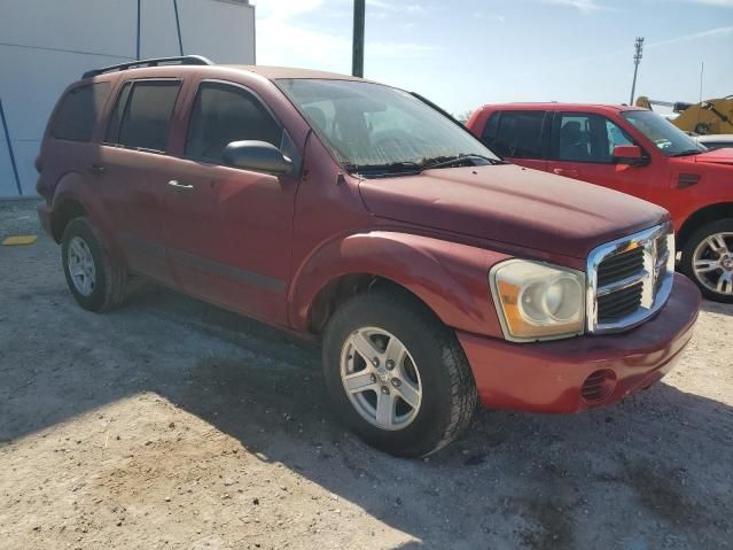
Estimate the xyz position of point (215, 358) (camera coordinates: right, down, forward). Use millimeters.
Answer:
(-993, 549, 3856)

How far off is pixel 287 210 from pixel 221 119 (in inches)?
33.9

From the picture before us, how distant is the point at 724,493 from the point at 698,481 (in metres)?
0.11

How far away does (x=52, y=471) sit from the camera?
8.73ft

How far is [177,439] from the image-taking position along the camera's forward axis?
9.64ft

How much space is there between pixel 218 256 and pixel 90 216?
1.61 meters

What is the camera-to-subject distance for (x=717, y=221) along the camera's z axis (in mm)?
5407

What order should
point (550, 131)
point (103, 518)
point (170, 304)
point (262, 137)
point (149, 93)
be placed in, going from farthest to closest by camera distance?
1. point (550, 131)
2. point (170, 304)
3. point (149, 93)
4. point (262, 137)
5. point (103, 518)

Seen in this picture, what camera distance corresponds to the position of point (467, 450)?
2.90 metres

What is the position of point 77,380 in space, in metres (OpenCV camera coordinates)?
(-1.74, 0.63, 3.53)

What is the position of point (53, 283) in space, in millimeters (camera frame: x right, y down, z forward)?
(-2949, 76, 5542)

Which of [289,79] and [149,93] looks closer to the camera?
[289,79]

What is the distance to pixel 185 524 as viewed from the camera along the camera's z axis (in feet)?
7.71

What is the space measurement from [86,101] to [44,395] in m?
2.39

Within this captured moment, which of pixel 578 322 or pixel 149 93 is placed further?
pixel 149 93

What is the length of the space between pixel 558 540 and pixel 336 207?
5.59 feet

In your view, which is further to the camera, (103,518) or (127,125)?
(127,125)

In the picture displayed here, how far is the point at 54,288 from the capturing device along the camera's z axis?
5350 mm

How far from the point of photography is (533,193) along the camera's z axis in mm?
2806

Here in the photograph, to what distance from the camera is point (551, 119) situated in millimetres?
6218

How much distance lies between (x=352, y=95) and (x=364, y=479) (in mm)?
2129

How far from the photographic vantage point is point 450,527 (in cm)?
237

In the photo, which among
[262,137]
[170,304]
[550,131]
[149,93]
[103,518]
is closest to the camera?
[103,518]
